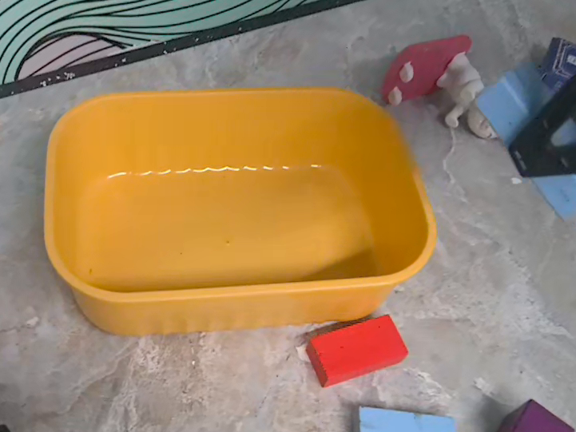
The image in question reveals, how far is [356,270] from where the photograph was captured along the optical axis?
1.354 ft

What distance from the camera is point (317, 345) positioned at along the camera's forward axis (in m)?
0.355

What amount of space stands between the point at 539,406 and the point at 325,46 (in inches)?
14.63

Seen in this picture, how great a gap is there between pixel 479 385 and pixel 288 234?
0.545ft

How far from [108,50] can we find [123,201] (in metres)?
0.200

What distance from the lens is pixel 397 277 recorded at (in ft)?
1.092

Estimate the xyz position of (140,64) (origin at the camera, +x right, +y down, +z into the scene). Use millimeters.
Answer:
(-140, -127, 513)

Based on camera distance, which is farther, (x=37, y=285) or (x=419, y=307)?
(x=419, y=307)

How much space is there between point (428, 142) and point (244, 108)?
18.6cm

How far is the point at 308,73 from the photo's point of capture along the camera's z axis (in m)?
0.551

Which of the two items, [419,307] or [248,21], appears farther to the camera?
[248,21]

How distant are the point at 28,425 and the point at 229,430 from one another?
0.126 metres

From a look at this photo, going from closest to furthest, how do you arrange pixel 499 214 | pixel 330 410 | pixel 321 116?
pixel 330 410, pixel 321 116, pixel 499 214

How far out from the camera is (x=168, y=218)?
409 mm

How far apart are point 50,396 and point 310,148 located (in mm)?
267

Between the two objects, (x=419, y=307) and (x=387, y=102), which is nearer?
(x=419, y=307)

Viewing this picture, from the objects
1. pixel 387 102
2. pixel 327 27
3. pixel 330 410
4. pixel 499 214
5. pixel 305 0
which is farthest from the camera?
pixel 305 0

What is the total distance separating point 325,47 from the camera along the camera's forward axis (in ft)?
1.900

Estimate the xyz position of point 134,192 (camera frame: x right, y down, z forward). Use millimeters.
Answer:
(-121, -16, 415)

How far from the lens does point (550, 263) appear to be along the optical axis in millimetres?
456

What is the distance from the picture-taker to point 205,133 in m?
0.420

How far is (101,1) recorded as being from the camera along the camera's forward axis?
51.5cm

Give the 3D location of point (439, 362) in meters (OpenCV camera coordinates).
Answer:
(0.102, 0.097, 0.381)
